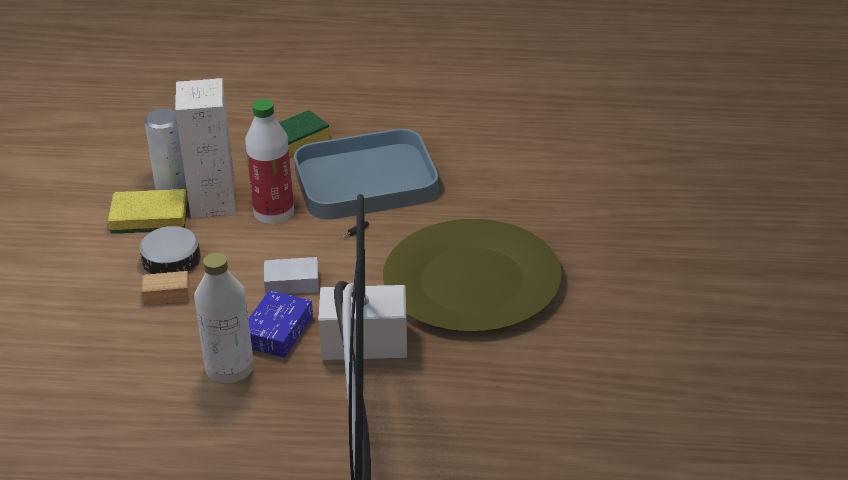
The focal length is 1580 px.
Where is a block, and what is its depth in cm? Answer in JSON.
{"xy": [166, 288], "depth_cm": 220.9}
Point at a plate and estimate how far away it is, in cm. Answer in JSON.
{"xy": [473, 274], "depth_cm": 225.3}
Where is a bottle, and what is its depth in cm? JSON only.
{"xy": [223, 322], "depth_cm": 202.8}
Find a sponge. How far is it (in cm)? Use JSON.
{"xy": [304, 130], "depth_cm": 250.9}
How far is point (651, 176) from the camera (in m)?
2.438
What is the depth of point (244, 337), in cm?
206.3
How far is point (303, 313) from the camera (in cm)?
215.8
